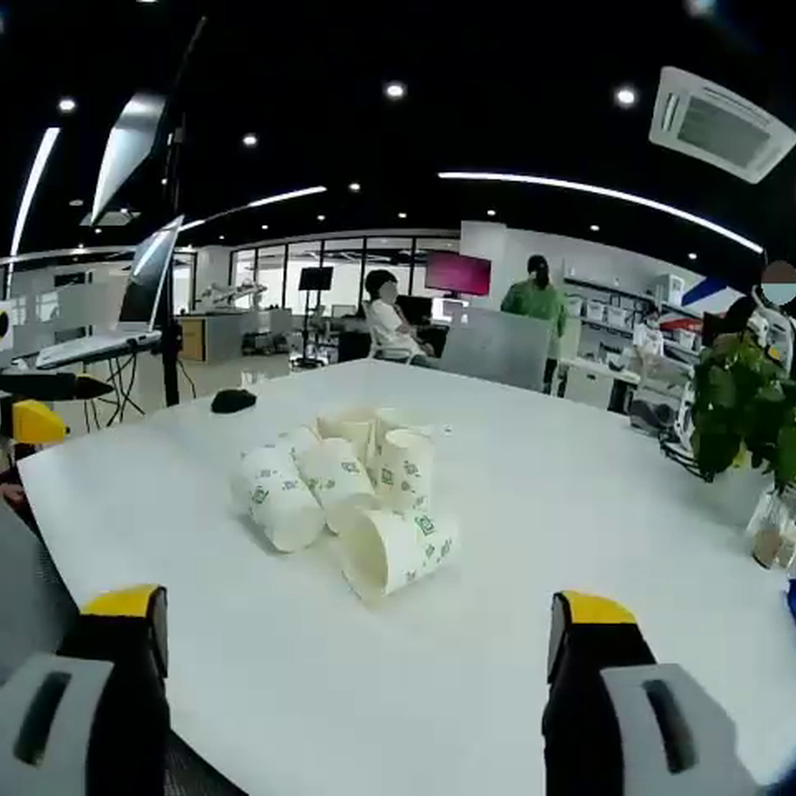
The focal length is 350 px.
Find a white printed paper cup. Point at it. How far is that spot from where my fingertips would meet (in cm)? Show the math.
Where the fingertips would meet: pixel (385, 572), depth ~ 12.8 cm
White printed paper cup: pixel (352, 427), depth ~ 39.2 cm
Ahead = object depth - fingertip depth = 39.2 - 12.8 = 26.4 cm
Right of the fingertips ~ -1.5 cm
Down from the fingertips ~ -5.8 cm
Total distance = sqrt(ahead**2 + right**2 + down**2) = sqrt(26.4**2 + (-1.5)**2 + (-5.8)**2) = 27.1 cm
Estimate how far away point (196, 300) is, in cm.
510.2
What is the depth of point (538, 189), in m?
3.243
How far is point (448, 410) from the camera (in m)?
0.764
